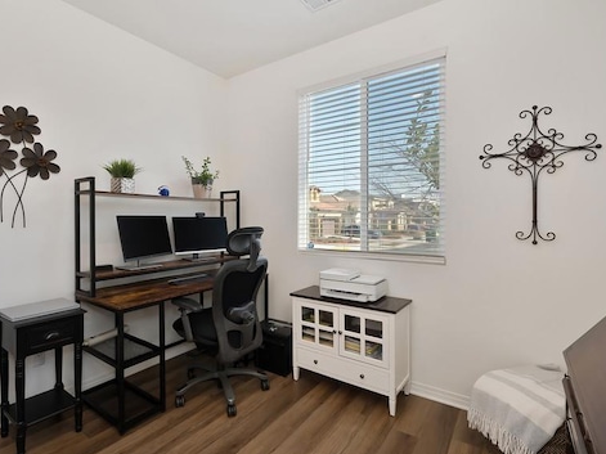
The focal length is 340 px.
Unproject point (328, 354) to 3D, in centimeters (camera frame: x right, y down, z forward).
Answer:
(18, 96, 260)

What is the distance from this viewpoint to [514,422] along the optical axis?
1838 mm

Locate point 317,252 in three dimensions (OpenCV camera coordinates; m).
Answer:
(0.11, 0.23, 3.08)

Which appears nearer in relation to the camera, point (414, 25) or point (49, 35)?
point (49, 35)

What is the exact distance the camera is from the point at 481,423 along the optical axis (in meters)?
1.99

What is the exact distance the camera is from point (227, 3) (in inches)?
93.8

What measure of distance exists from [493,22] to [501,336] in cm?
206

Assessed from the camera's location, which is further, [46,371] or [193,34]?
[193,34]

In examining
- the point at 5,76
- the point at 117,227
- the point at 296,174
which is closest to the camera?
the point at 5,76

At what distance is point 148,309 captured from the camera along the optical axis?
2824mm

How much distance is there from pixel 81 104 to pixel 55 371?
1.91 m

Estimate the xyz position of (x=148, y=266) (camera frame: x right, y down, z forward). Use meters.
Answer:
(-1.27, 0.33, 2.64)

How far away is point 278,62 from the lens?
130 inches

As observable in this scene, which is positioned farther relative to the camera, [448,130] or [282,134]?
[282,134]

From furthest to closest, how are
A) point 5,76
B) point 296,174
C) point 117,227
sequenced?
point 296,174, point 117,227, point 5,76

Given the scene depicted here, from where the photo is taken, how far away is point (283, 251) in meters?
3.27

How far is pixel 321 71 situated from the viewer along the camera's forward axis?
3.05 meters

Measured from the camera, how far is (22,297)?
204 centimetres

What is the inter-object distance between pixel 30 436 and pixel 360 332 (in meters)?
2.17

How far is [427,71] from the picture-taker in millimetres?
2605

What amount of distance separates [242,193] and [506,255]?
2360 millimetres

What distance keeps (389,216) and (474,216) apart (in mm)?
589

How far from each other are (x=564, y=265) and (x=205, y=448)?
2.37 m
